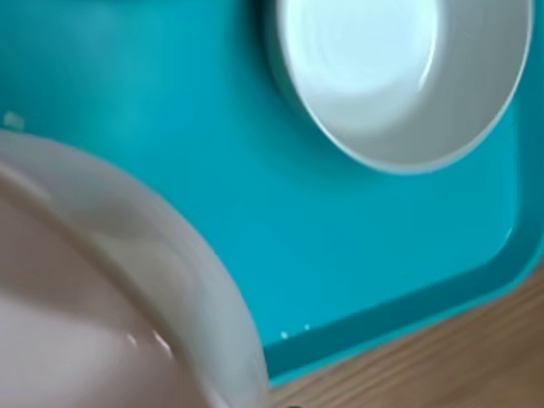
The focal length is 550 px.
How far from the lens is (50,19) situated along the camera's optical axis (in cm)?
21.6

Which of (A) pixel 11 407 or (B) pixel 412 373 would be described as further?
(B) pixel 412 373

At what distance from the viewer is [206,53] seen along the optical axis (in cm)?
24.2

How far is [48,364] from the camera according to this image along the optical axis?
0.134 metres

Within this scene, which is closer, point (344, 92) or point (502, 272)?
point (344, 92)

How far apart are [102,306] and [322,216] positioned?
6.23 inches

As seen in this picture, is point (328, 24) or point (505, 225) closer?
point (328, 24)

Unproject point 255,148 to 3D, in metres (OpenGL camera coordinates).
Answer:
(-0.008, 0.025, -0.258)

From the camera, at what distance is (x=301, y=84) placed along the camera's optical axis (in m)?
0.251

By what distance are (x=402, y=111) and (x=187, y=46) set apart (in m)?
0.107

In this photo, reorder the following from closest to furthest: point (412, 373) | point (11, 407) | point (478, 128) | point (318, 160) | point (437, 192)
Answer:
point (11, 407)
point (478, 128)
point (318, 160)
point (437, 192)
point (412, 373)

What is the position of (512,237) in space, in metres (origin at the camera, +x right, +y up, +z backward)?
(0.143, -0.020, -0.326)

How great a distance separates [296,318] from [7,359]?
170 millimetres

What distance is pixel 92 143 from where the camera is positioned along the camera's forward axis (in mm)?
230

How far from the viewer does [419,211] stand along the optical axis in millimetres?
299

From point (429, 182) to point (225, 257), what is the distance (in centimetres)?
11.9

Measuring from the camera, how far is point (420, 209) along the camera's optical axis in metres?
0.299

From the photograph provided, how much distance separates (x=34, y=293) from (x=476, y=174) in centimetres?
25.1

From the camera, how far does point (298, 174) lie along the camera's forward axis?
268mm

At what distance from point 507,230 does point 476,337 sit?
2.71 inches

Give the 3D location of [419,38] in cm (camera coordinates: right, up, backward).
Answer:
(7.2, 8.1, -27.5)

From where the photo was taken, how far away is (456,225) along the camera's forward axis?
310 mm

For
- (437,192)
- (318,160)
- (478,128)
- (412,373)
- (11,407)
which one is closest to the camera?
(11,407)
